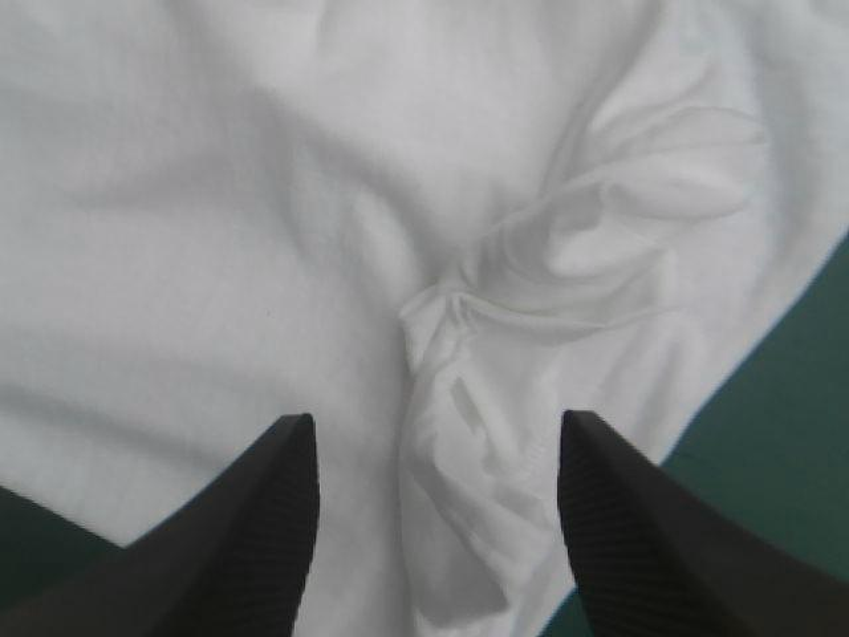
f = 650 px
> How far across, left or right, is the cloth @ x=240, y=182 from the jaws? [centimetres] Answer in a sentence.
The lateral shift required before the jaws line up with the cloth @ x=240, y=182 is 6.1 centimetres left.
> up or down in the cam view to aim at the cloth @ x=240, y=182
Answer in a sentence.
The gripper, to aim squarely at the cloth @ x=240, y=182, must move in the image up.
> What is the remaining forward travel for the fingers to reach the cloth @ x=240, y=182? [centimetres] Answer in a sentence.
The fingertips would draw even with the cloth @ x=240, y=182 after a forward move of 10.9 centimetres.
